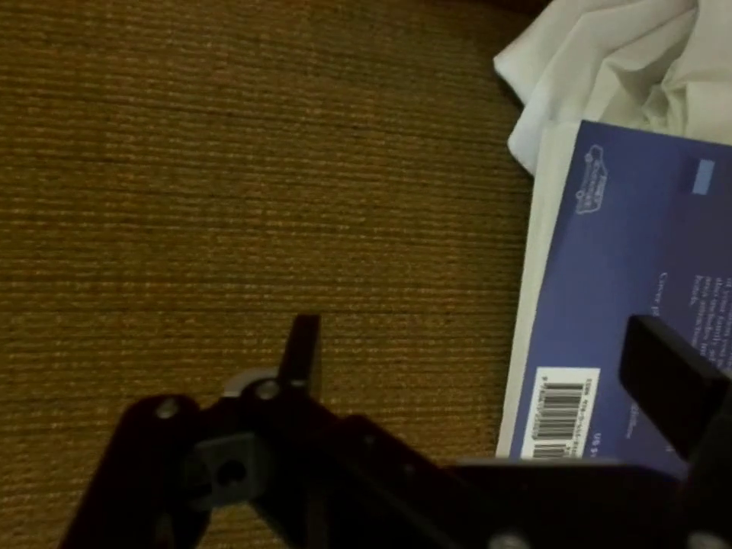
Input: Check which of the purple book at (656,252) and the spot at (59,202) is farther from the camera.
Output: I'd go with the purple book at (656,252).
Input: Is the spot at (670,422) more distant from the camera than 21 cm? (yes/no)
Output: no
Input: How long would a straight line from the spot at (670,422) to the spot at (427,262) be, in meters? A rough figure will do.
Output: Around 0.12 m.
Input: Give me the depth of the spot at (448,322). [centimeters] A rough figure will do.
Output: Close to 24 cm.
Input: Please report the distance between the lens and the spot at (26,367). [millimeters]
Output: Looks like 192 mm.
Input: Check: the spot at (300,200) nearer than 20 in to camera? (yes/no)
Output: yes
